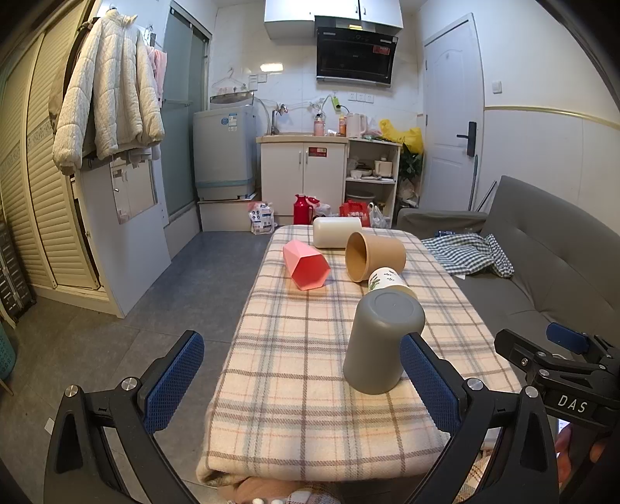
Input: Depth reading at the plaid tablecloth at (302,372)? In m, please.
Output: 0.258 m
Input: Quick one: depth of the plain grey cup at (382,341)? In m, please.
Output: 0.193 m
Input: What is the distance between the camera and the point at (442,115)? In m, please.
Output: 1.476 m
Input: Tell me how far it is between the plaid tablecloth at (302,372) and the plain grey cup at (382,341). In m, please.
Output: 0.111 m
